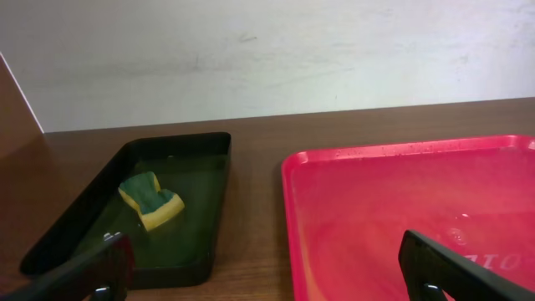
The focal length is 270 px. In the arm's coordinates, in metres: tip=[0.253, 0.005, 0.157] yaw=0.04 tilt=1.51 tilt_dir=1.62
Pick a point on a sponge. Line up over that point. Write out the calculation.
Sponge: at (156, 204)
Spot straight below the gripper: below the image
Gap right in the image ≈ -0.151 m
Gap up in the image ≈ 0.195 m
Image right, in the arm's axes = (cos(yaw), sin(yaw)) = (cos(0.04), sin(0.04)) = (0.999, 0.040)
Image up, in the arm's axes = (-sin(yaw), cos(yaw)) = (-0.040, 0.999)
Move = gap right × image right + gap up × image up = -0.151 × (0.999, 0.040) + 0.195 × (-0.040, 0.999) = (-0.159, 0.189) m
Target = tip + move = (0.253, 0.005) + (-0.159, 0.189) = (0.094, 0.194) m
Length of the move = √((-0.159)² + 0.189²) = 0.247 m
Lined up before the move (within 0.02 m)? 0.247 ≥ 0.02, so no
